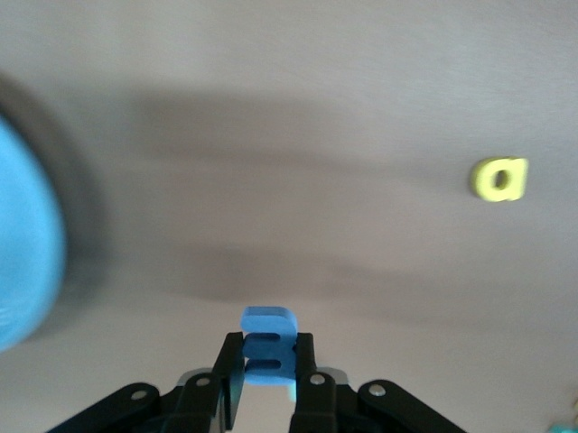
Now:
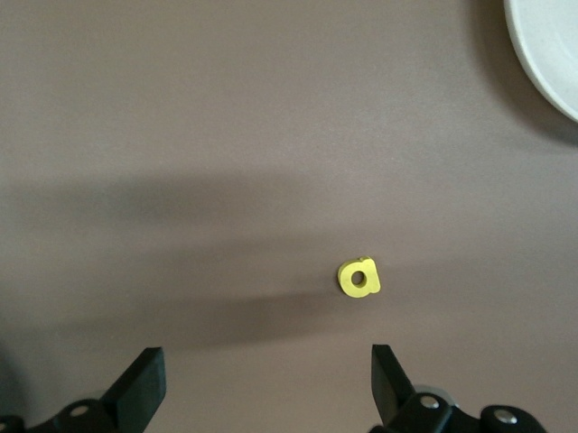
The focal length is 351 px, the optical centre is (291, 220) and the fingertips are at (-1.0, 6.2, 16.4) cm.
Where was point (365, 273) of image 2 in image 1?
[512, 174]
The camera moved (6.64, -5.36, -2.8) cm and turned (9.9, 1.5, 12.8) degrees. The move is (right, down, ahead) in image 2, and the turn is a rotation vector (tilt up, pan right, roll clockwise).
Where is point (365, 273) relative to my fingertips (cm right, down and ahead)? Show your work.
In image 1: (512, 174)
Lens distortion: small
With the camera's turn undone = (512, 174) rotated by (-9.9, -1.5, -12.8) degrees = (487, 190)
Parallax in x = 487 - 365 = 122 px
Pixels from centre = 487 - 291 = 196 px
Depth = (focal length * move right - pixels from centre * move ahead) / parallax = (351 * 6.64 - 196 * (-2.8)) / 122 = (2330.64 - (-548.8)) / 122 = 2879.44 / 122 = 23.6 cm
Right of the camera = (x - centre x) * depth / focal length = (365 - 291) * 23.6 / 351 = 5.0 cm
Down from the camera = (y - centre y) * depth / focal length = (273 - 220) * 23.6 / 351 = 3.6 cm
Offset = (right, down, depth) - fingertips = (5.0, 3.6, 23.6) - (-1.0, 6.2, 16.4) = (6.0, -2.6, 7.2) cm
Would the fingertips close on that exact spot? no
